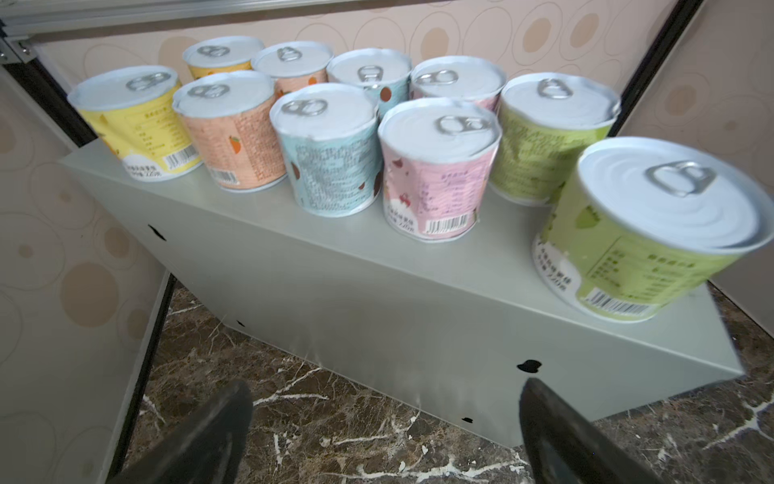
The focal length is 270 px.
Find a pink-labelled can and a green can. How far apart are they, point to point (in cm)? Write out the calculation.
Pink-labelled can: at (439, 135), depth ≈ 16.3 cm
Green can: at (560, 111), depth ≈ 17.5 cm
Gap in the image plane ≈ 8.3 cm
Depth gap = 17.5 - 16.3 = 1.2 cm
Straight-line distance = sqrt(gap in the image plane^2 + depth gap^2) = sqrt(8.3^2 + 1.2^2) = 8.4 cm
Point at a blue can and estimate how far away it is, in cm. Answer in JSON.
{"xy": [323, 118], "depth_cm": 17.9}
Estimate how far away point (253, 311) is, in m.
0.37
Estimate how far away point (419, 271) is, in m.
0.17
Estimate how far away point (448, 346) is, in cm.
22.7
